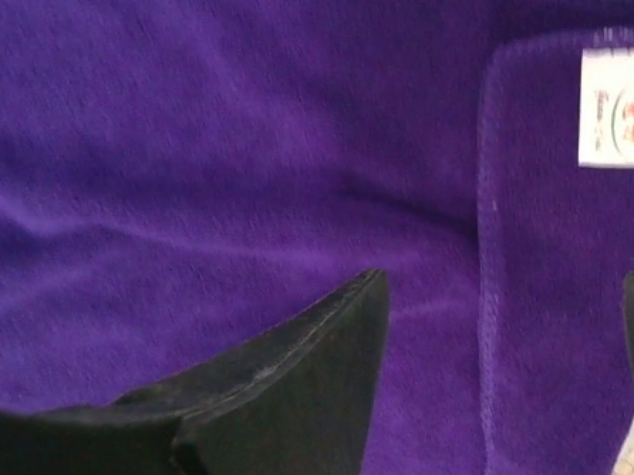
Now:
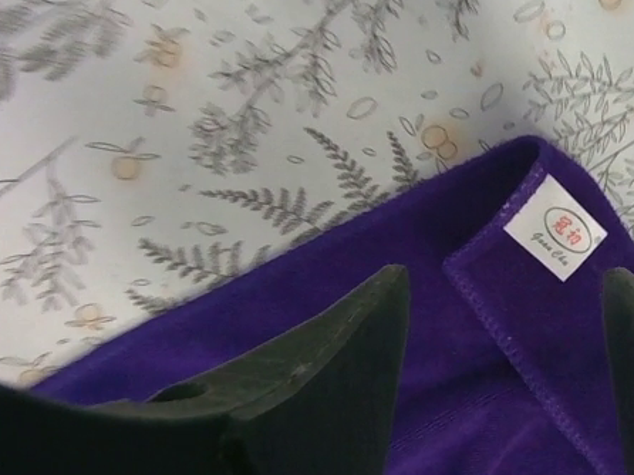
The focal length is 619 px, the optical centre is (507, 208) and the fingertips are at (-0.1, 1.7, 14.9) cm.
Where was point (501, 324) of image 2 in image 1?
[495, 185]
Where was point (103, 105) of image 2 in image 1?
out of view
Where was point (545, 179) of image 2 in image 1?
out of view
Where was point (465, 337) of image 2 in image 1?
[451, 170]
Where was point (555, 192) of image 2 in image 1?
out of view
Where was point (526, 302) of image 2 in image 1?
[539, 181]
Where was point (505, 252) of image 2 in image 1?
[559, 94]
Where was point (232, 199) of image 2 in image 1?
out of view
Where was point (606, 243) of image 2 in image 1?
out of view
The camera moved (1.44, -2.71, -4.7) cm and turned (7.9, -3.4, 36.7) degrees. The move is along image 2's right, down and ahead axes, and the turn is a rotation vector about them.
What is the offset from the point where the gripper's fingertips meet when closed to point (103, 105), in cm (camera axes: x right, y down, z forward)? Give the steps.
In image 1: out of view, so can't triangulate
Depth by eye ≈ 20.5 cm
Right of the camera ≈ -13.6 cm
Down from the camera ≈ -3.4 cm
From the fingertips = (right, down, depth) - fingertips = (-13.6, -3.4, 20.5) - (-0.1, 1.7, 14.9) = (-13.5, -5.1, 5.6) cm
Is that point where the fingertips would close? no
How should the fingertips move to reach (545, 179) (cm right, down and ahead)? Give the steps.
In image 1: out of view, so can't triangulate
Depth by eye ≈ 21.2 cm
Right of the camera = (x - centre x) × depth / focal length = (545 - 507) × 21.2 / 619 = 1.3 cm
Down from the camera = (y - centre y) × depth / focal length = (179 - 208) × 21.2 / 619 = -1.0 cm
From the fingertips = (right, down, depth) - fingertips = (1.3, -1.0, 21.2) - (-0.1, 1.7, 14.9) = (1.4, -2.7, 6.3) cm
Is that point where the fingertips would close? no
